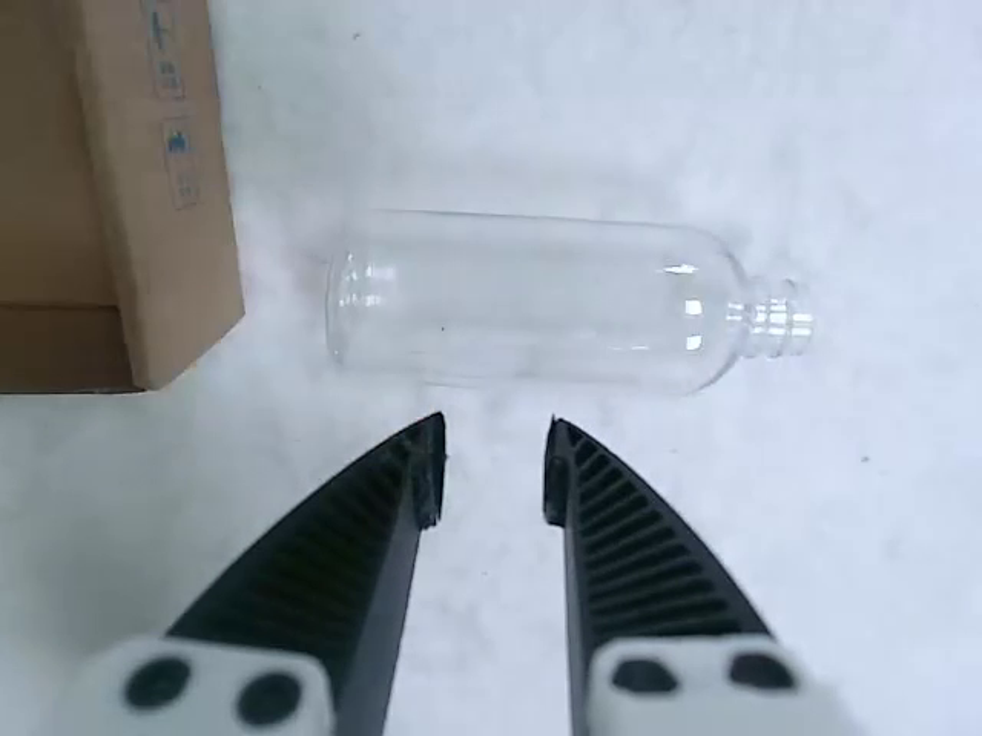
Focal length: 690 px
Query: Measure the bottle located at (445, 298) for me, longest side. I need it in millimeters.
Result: close to 135 mm
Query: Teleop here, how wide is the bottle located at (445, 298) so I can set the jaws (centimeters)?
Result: Just about 4.5 cm.
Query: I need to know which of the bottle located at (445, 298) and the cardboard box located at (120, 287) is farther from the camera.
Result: That would be the bottle.
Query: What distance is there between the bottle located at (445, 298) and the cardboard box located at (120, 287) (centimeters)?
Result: They're about 8.2 cm apart.
